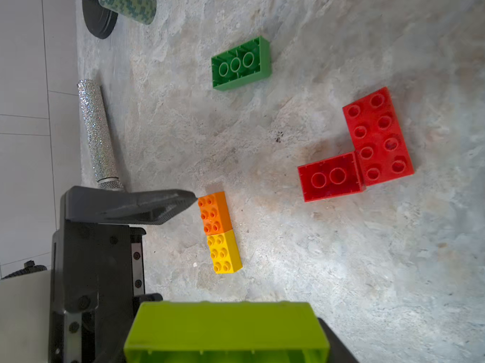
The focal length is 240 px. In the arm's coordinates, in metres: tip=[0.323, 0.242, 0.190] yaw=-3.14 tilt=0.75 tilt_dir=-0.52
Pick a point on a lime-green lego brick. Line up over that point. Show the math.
Lime-green lego brick: at (223, 340)
Where the gripper would land: (223, 328)
Offset right in the image ~ 0.015 m
Offset up in the image ~ 0.014 m (measured in the arm's xy plane; from this camera angle, the point appears below the landing spot)
Image right, in the arm's axes = (cos(yaw), sin(yaw)) = (cos(-3.14), sin(-3.14)) = (-1.000, -0.002)
Image up, in the arm's axes = (-sin(yaw), cos(yaw)) = (0.002, -1.000)
Move = offset right * image right + offset up * image up = 0.015 * (-1.000, -0.002) + 0.014 * (0.002, -1.000) = (-0.015, -0.014) m
Target = tip + move = (0.323, 0.242) + (-0.015, -0.014) = (0.308, 0.228) m
Distance to move = sqrt((-0.015)**2 + (-0.014)**2) = 0.021 m
Lined up before moving (within 0.02 m)? 0.021 >= 0.02, so no
